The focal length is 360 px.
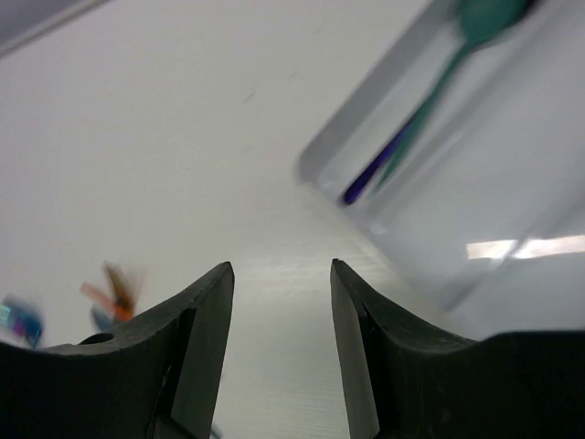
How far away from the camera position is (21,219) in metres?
0.479

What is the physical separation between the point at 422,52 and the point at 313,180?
12.5 cm

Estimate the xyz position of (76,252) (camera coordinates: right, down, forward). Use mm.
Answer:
(-252, 36, 415)

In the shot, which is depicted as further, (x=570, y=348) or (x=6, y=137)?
(x=6, y=137)

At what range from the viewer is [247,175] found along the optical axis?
0.323 metres

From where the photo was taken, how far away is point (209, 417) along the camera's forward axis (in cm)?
10.9

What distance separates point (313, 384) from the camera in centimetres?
26.6

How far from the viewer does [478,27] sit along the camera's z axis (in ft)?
0.806

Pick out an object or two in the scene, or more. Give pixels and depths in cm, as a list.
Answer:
- dark blue utensil [369, 177]: 27.0 cm

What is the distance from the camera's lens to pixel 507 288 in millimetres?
219

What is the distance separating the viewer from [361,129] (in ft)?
0.915

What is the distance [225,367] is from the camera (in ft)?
0.991

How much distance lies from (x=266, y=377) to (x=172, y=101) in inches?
11.43

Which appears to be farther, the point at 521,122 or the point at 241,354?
the point at 241,354

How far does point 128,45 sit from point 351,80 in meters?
0.302

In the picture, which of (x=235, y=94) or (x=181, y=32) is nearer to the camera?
(x=235, y=94)

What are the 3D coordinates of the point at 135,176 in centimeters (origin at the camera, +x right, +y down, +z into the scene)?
(-17.1, -5.0, 38.9)

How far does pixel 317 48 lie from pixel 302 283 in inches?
7.89
